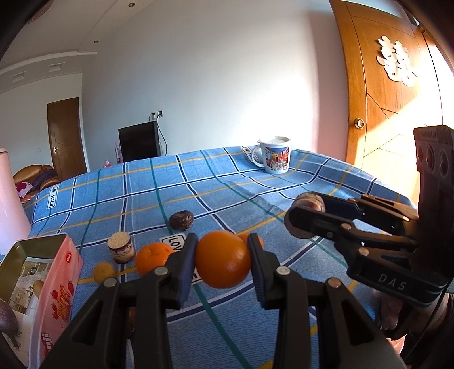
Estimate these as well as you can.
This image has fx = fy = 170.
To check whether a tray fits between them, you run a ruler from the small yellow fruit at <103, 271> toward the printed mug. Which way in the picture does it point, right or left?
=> Right.
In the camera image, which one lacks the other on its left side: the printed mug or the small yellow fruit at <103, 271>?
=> The small yellow fruit.
